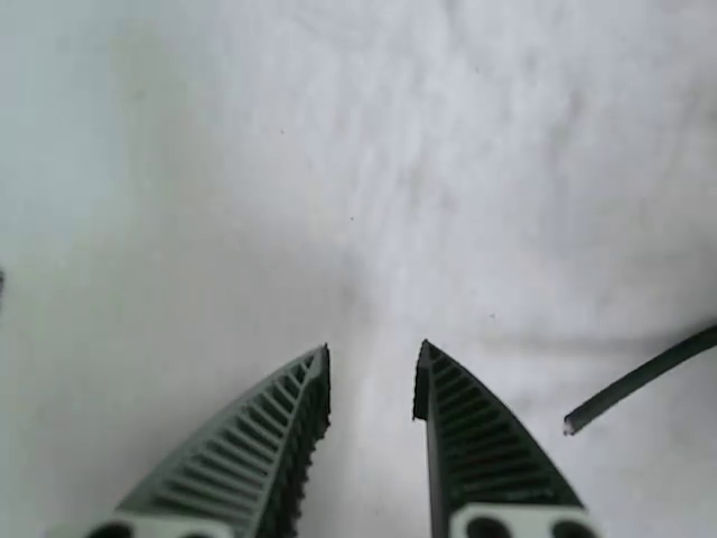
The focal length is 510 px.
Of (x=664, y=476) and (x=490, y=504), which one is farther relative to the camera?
(x=664, y=476)

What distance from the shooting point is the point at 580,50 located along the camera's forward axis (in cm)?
13.6

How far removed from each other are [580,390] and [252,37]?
137mm

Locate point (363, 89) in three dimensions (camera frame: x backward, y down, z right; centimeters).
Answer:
(-14.6, -5.0, 0.4)

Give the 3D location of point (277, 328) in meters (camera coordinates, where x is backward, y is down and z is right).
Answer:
(-0.154, 0.020, -0.021)

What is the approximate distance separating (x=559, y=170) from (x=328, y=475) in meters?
0.11

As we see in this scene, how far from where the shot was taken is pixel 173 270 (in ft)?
0.52

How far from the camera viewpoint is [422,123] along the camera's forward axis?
143mm

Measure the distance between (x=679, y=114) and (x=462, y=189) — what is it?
0.06 m

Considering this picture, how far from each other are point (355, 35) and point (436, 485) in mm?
119

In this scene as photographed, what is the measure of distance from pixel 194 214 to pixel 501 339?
9.7 centimetres

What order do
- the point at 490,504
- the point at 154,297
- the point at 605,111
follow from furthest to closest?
the point at 154,297 > the point at 605,111 > the point at 490,504

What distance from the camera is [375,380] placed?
150 millimetres

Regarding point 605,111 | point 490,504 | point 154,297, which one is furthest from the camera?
point 154,297

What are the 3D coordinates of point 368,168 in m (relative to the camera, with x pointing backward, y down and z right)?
(-0.146, -0.027, 0.006)

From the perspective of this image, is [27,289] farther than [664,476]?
Yes

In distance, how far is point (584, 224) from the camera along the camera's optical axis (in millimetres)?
138

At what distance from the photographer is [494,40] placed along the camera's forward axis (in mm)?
140

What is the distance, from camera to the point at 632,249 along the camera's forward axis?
0.14m

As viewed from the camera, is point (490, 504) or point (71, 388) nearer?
point (490, 504)

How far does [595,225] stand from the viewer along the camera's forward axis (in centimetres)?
13.7

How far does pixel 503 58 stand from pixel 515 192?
0.04m

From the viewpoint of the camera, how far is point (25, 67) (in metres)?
0.16
